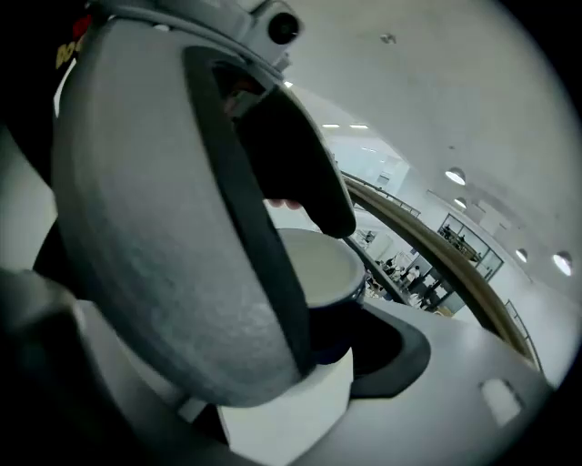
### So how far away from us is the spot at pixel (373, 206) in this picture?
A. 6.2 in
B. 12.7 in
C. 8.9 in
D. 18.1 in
D.

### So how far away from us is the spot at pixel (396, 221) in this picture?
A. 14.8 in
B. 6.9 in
A.

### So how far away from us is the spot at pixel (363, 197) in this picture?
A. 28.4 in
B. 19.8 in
B.

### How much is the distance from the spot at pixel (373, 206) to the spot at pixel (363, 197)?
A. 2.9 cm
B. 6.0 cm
B.

